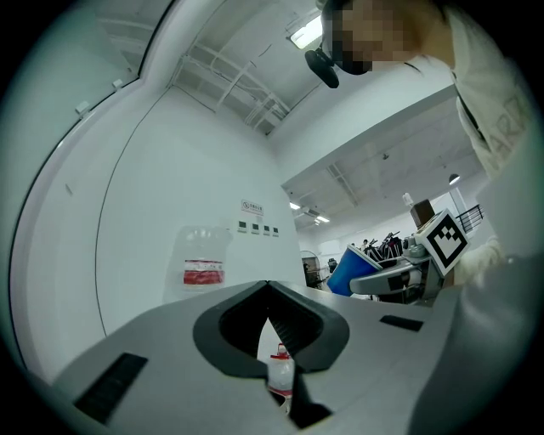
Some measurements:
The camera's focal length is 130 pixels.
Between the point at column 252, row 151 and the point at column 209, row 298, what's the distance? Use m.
1.870

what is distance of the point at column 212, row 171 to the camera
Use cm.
104.0

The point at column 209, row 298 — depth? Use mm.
69

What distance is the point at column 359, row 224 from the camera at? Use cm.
511.6

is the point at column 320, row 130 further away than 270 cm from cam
no

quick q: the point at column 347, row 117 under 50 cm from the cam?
no

